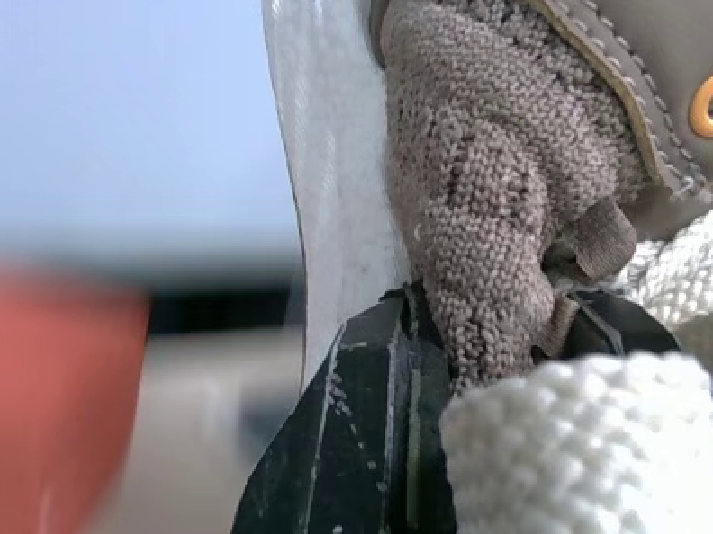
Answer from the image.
The actual distance between the surface at 434,310 and the surface at 706,44 is close to 1.7 inches.
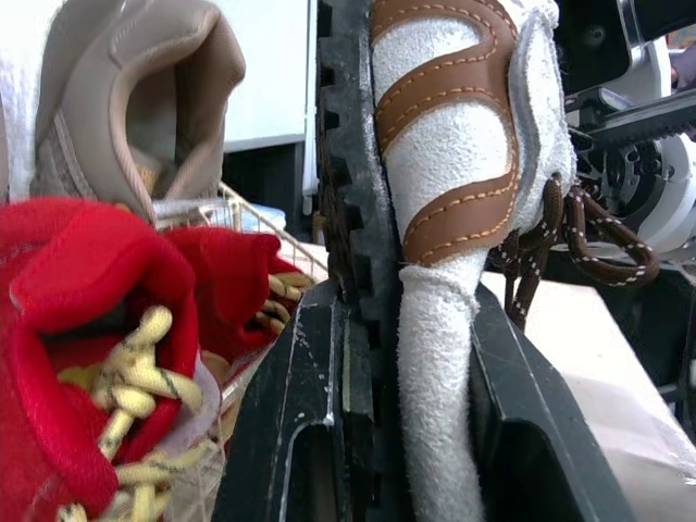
The actual distance between the surface at 50,189 and the surface at 638,45 is close to 9.0 inches.
